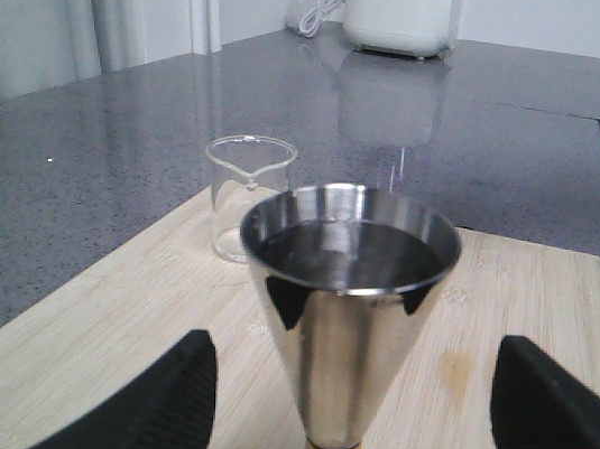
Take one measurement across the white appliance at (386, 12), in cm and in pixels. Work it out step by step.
Physical span ≈ 20.9 cm
Opposite edges: (345, 12), (459, 12)
Apparent span = 459 - 345 = 114 px
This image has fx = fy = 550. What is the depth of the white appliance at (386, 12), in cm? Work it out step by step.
Depth = focal length · physical span / apparent span = 550 · 20.9 / 114 = 100.8 cm
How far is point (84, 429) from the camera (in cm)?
7.6
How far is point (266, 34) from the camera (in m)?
1.12
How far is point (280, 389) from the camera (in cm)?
23.0
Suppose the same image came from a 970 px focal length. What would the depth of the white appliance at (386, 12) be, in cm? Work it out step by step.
Depth = focal length · physical span / apparent span = 970 · 20.9 / 114 = 177.8 cm
